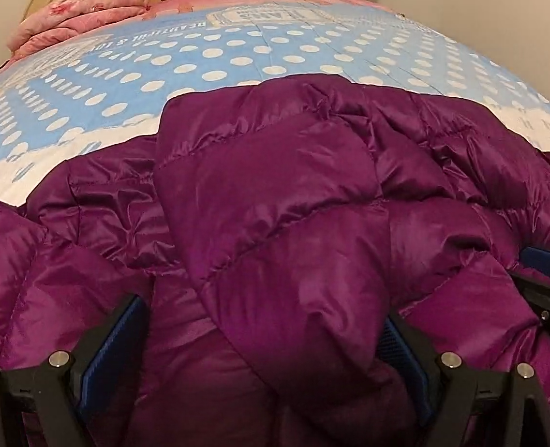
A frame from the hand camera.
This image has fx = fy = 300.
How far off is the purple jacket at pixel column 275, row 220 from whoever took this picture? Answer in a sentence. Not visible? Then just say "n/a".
It's about 10.4 centimetres away.
